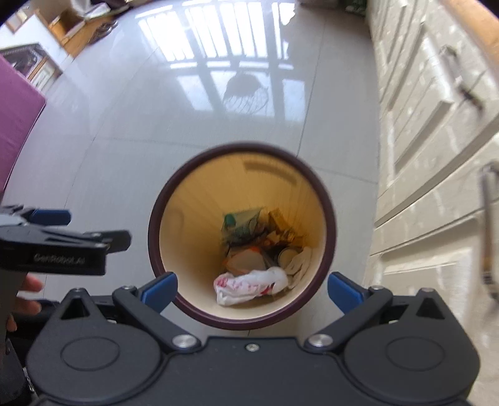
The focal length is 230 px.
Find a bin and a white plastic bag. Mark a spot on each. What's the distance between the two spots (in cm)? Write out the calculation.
Bin: at (229, 178), depth ≈ 38.1 cm
White plastic bag: at (233, 289), depth ≈ 32.4 cm
Gap in the image plane ≈ 16.9 cm
Depth gap = 38.1 - 32.4 = 5.7 cm
Total distance = √(gap in the image plane² + depth gap²) = √(16.9² + 5.7²) = 17.8 cm
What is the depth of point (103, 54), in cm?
100.4
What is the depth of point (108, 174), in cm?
66.9
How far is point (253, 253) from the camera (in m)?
0.427
